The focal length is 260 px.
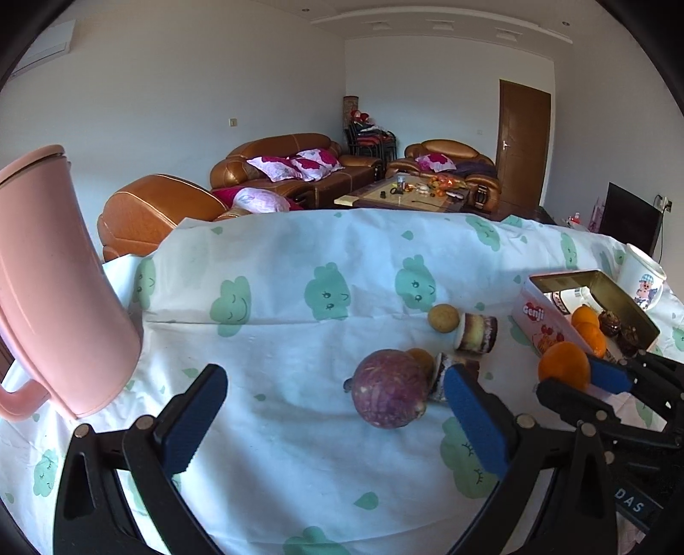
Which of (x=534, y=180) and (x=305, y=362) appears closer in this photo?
(x=305, y=362)

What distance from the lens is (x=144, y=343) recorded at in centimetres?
20.6

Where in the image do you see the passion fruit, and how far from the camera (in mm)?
(389, 395), 132 mm

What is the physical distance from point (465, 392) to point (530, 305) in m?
0.189

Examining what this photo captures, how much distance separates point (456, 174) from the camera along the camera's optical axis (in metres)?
2.894

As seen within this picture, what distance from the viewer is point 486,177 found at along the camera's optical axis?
2.699m

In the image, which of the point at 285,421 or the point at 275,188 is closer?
the point at 285,421

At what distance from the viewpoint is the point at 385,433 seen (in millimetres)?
150

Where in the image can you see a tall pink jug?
(51, 290)

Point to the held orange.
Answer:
(563, 368)

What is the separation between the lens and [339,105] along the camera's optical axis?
11.604ft

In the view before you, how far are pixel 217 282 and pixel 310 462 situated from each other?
7.49 inches

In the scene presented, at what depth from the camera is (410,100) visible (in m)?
3.248

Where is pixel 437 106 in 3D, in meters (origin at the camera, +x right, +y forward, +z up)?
(1.618, 3.130, 2.927)

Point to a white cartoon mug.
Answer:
(644,284)

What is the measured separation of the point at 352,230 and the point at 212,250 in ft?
0.499

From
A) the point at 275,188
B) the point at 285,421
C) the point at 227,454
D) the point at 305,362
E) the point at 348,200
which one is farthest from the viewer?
the point at 275,188

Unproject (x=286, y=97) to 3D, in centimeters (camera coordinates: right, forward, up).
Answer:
(-60.7, 259.7, 247.3)

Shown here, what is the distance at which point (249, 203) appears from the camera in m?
1.171

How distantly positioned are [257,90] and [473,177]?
2.785 m

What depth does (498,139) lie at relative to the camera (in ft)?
9.786
